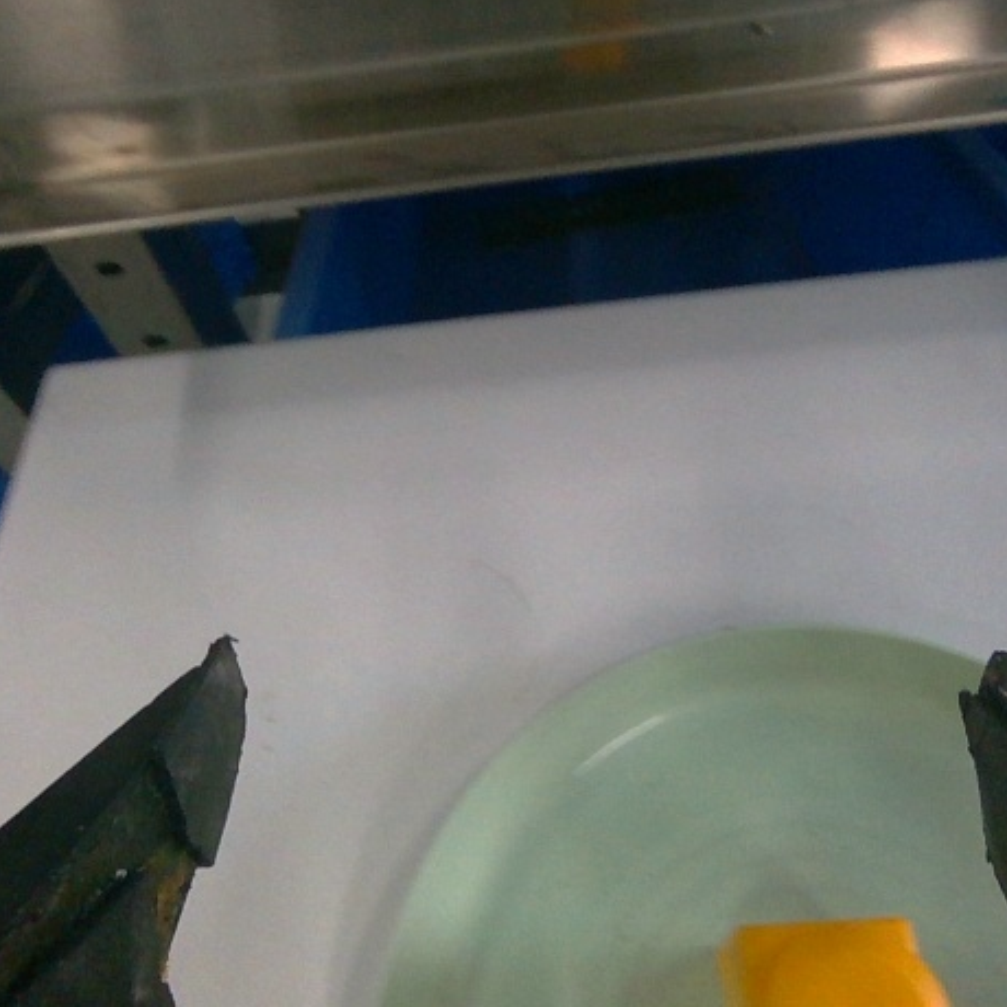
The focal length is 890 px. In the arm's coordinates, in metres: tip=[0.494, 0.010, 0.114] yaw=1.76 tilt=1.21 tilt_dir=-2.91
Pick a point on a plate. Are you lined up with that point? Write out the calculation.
Plate: at (677, 786)
Where the gripper would land if lowered straight down: (626, 932)
Offset right in the image ≈ 0.015 m
Offset up in the image ≈ 0.030 m
Image right, in the arm's axes = (cos(yaw), sin(yaw)) = (cos(1.76), sin(1.76)) = (-0.188, 0.982)
Image up, in the arm's axes = (-sin(yaw), cos(yaw)) = (-0.982, -0.188)
Move = offset right × image right + offset up × image up = 0.015 × (-0.188, 0.982) + 0.030 × (-0.982, -0.188) = (-0.032, 0.009) m
New position = tip + move = (0.494, 0.010) + (-0.032, 0.009) = (0.462, 0.019) m
Distance to move = √((-0.032)² + 0.009²) = 0.033 m
Lined up (within 0.02 m)? 0.033 ≥ 0.02, so no
